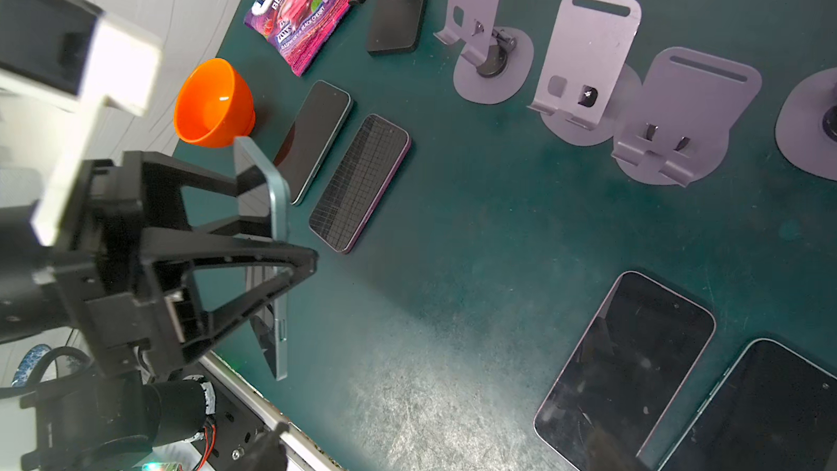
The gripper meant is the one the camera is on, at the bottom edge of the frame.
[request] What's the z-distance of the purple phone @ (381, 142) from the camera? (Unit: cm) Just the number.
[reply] 40.6
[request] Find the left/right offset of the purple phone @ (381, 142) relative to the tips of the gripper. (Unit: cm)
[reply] 5.7 to the left
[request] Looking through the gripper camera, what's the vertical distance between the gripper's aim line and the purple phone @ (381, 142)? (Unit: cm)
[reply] 0.6 up
